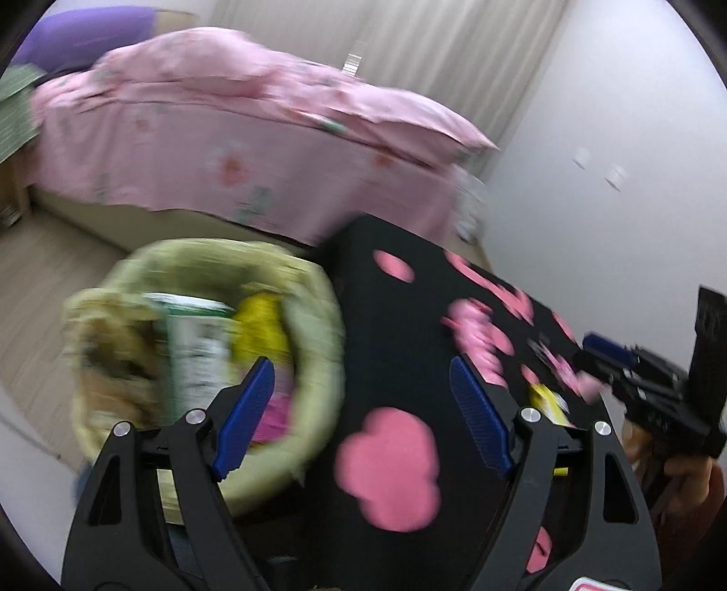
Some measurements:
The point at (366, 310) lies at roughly 0.257 m from the camera.
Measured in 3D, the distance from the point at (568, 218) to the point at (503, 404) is 1.387 m.
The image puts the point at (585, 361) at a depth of 0.163 m.
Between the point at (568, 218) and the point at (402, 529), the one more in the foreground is the point at (402, 529).
